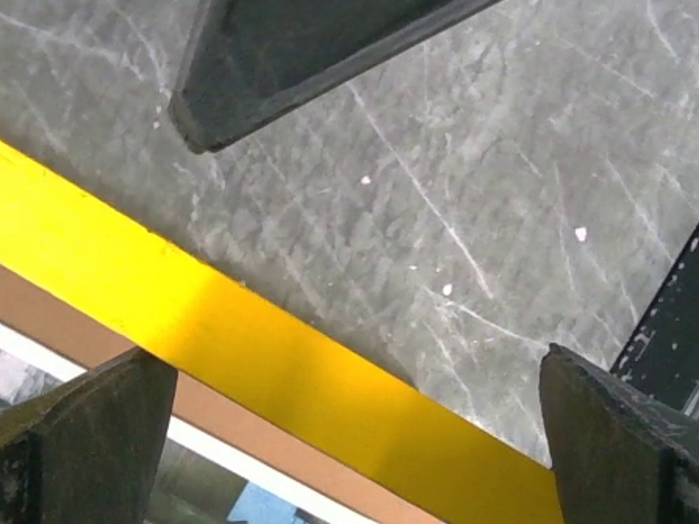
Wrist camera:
Left or right: where is the yellow bar relative to the jaws?
A: right
B: left
B
distance from camera to the yellow bar?
A: 28 centimetres
B: 14 centimetres
C: 4 centimetres
D: 7 centimetres
B
